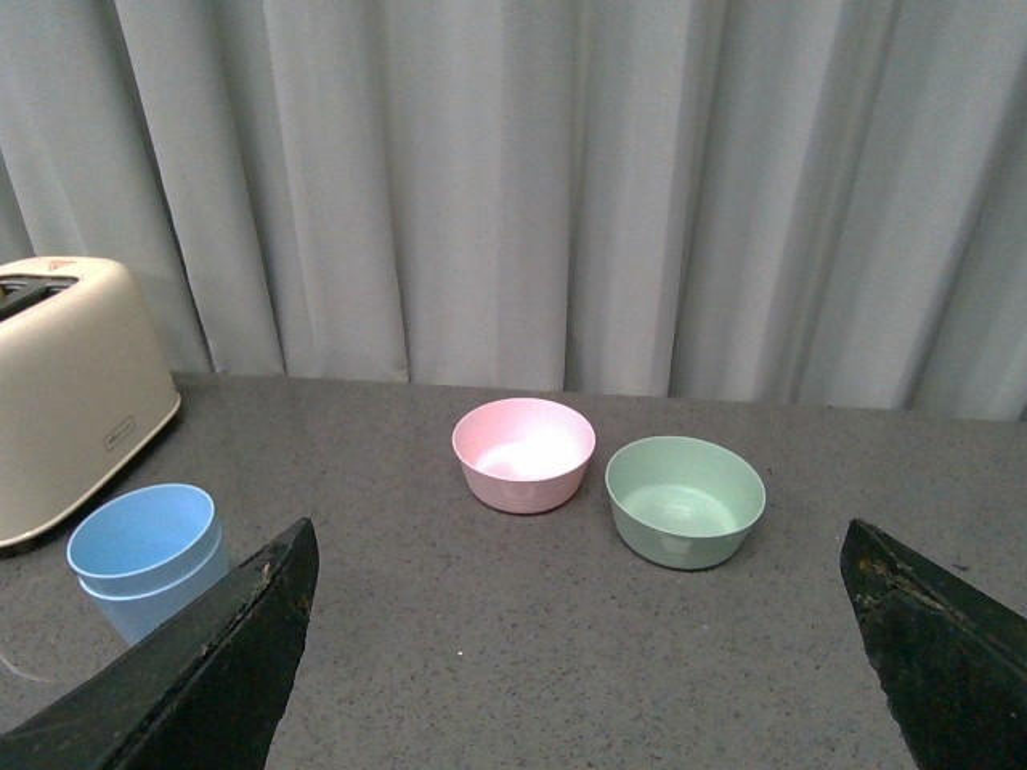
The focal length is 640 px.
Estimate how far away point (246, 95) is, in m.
0.578
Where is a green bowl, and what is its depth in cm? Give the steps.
Position in the image: (686, 498)
Edges: (612, 502), (764, 502)
Size in the image = 764 - 612 = 152 px
Real size ≈ 11.6 cm
Depth = focal length · real size / size in the image = 640 · 11.6 / 152 = 48.8 cm
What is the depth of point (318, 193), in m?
0.588
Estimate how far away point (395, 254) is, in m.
0.654
